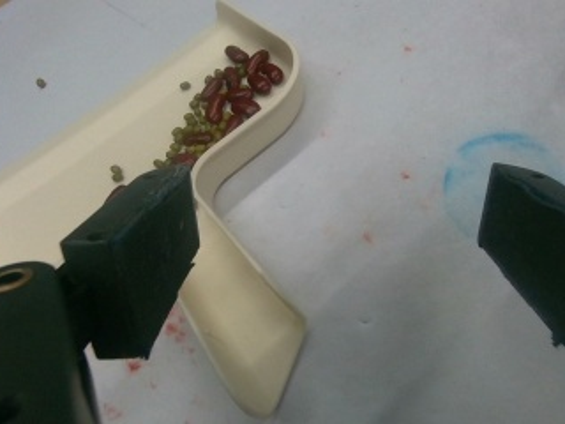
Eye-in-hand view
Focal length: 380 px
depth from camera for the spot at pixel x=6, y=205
approx. 8.0 in

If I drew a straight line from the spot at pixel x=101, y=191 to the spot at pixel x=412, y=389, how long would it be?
approx. 6.2 in

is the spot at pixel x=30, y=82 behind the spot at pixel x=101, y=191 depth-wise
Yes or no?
yes

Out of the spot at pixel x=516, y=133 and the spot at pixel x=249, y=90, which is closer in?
the spot at pixel x=516, y=133

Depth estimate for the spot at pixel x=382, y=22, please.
approx. 7.5 in

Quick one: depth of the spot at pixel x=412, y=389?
approx. 4.2 in

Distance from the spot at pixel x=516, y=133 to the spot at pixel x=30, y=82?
approx. 10.9 in

